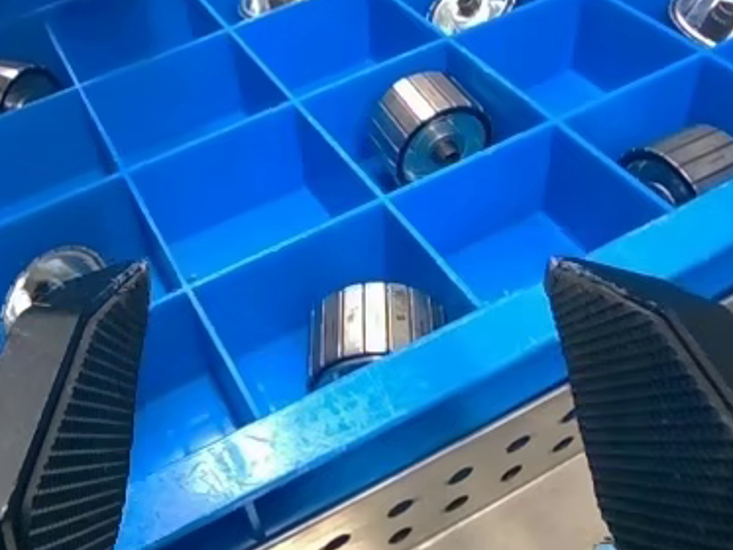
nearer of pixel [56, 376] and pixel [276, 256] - pixel [56, 376]
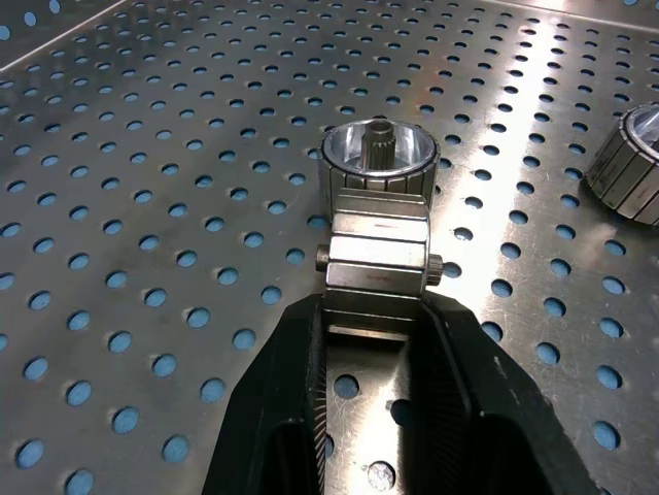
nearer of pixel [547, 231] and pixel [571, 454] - pixel [571, 454]
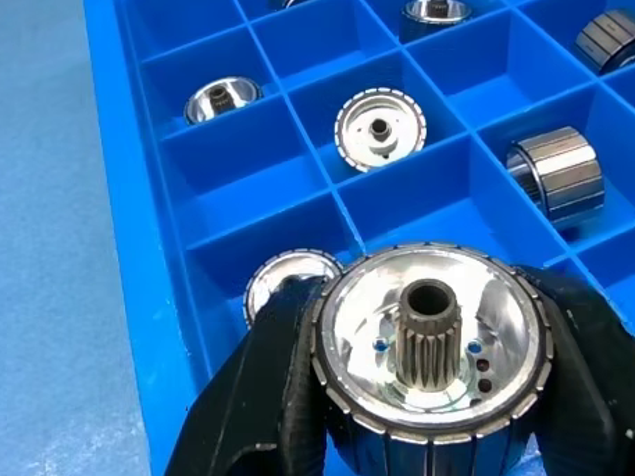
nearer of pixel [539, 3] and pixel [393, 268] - pixel [393, 268]
